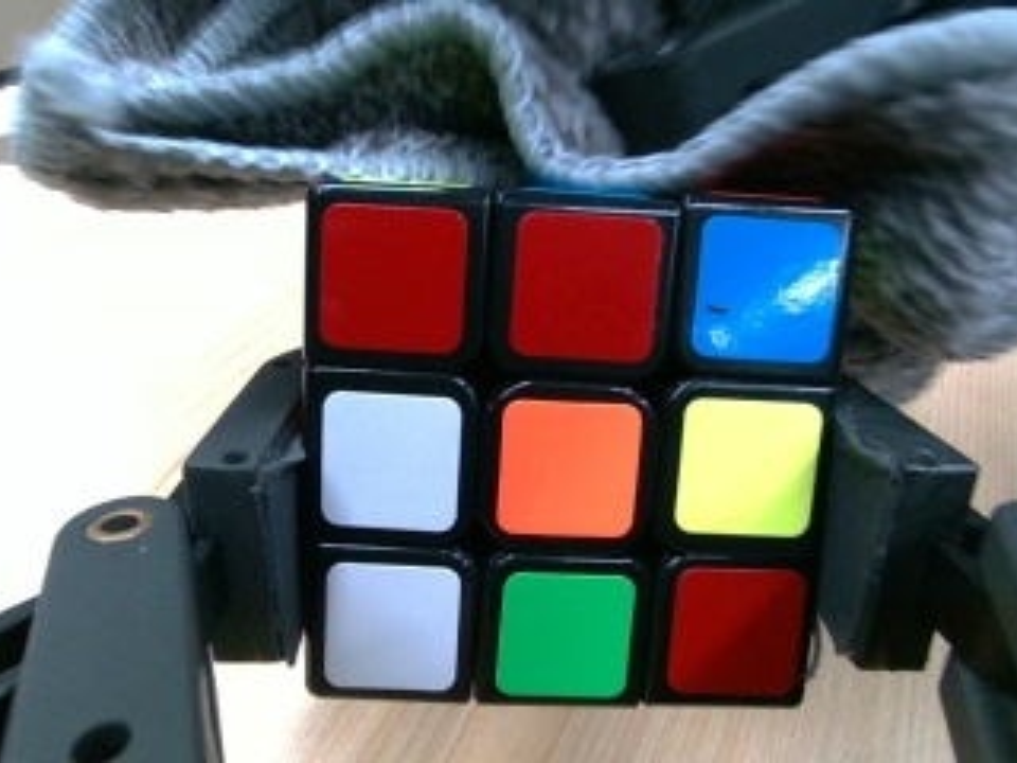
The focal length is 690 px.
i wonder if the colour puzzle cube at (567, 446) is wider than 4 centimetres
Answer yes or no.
yes

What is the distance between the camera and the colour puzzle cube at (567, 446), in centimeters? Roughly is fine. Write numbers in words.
eight centimetres

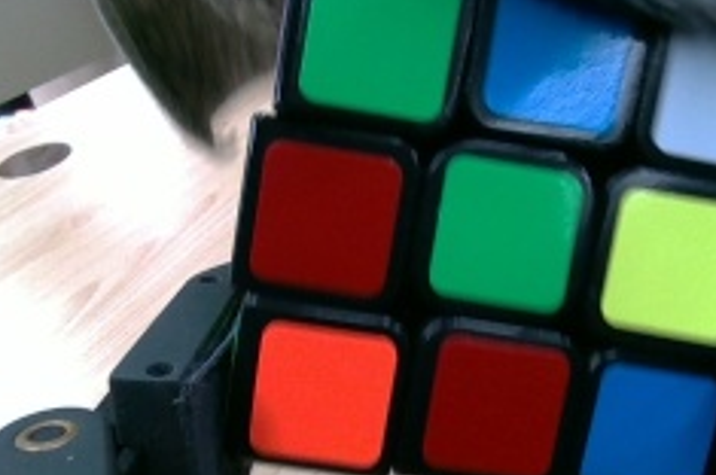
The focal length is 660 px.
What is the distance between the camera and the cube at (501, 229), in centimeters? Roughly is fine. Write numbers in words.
eight centimetres

